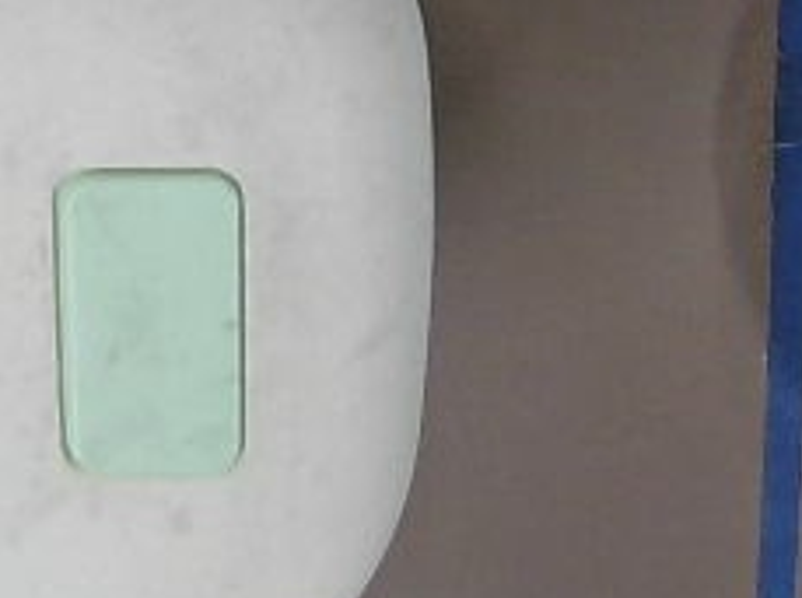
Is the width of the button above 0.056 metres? no
